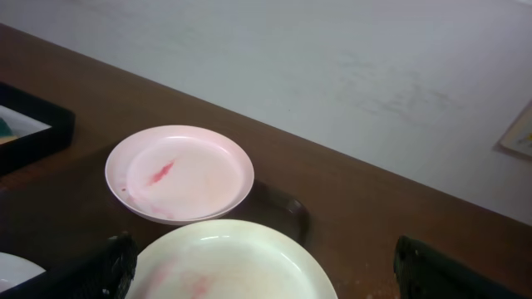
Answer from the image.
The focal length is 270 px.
Operator: Need to know: does aligning with the plate seen at (224, 258) require a leftward move of the jaws? Write 1 for yes and 0 for no.
Robot: 1
Operator: What's the distance from the claw tips to the brown tray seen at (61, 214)?
Robot: Around 27.1 centimetres, I'd say.
Operator: How much should the hand move up or down, in its own frame, to line up with the plate seen at (224, 258)?
Robot: That's 14.4 centimetres down, gripper frame.
Operator: Is the gripper going to be short of the plate seen at (224, 258) even after moving 8 centimetres in the direction it points? Write 1 for yes and 0 for no.
Robot: 1
